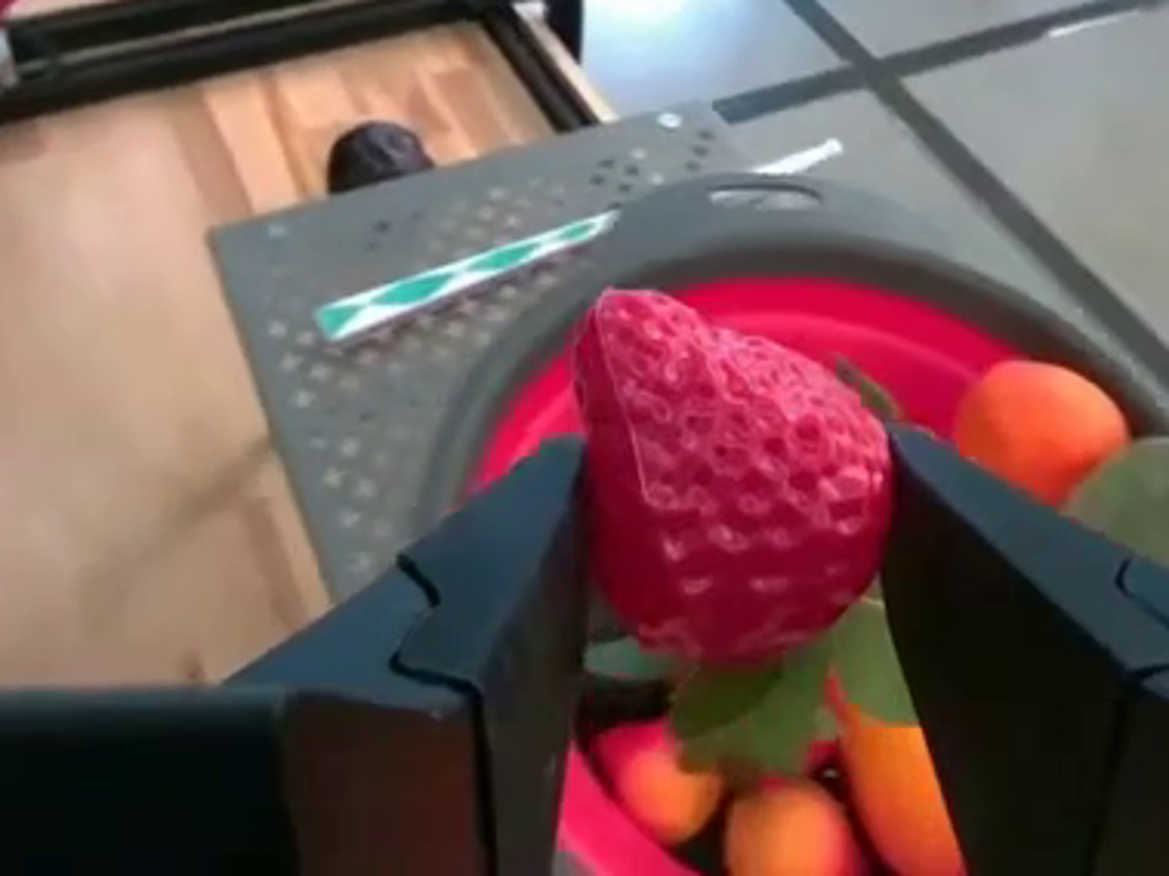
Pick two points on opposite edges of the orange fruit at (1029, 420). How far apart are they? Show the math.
Physical span ≈ 3.7 cm
Endpoints: (969, 385), (1099, 461)
Span in pixels = sqrt((1099 - 969)^2 + (461 - 385)^2) = 151 px
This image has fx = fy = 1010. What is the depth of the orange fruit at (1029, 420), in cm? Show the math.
Depth = focal length * physical span / span in pixels = 1010 * 3.7 / 151 = 24.7 cm
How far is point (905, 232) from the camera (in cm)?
29.8
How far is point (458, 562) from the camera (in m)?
0.07
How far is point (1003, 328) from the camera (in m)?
0.29
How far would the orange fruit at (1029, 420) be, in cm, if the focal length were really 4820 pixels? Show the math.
Depth = focal length * physical span / span in pixels = 4820 * 3.7 / 151 = 118.1 cm
